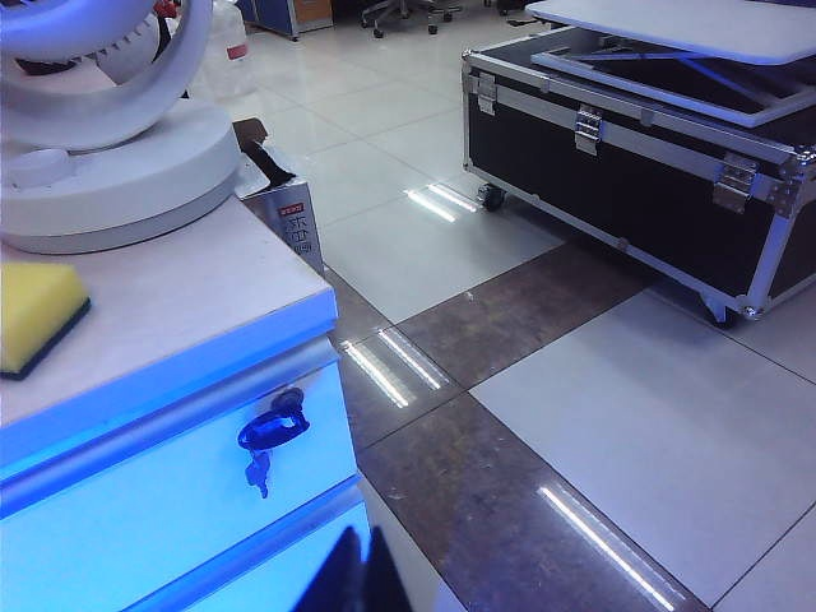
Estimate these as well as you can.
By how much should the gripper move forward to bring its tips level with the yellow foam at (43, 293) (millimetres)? 219 millimetres
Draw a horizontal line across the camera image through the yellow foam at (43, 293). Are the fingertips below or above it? below
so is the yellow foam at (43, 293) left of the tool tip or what yes
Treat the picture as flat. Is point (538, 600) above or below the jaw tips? below
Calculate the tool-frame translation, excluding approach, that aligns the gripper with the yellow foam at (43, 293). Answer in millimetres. left by 207 millimetres / down by 87 millimetres
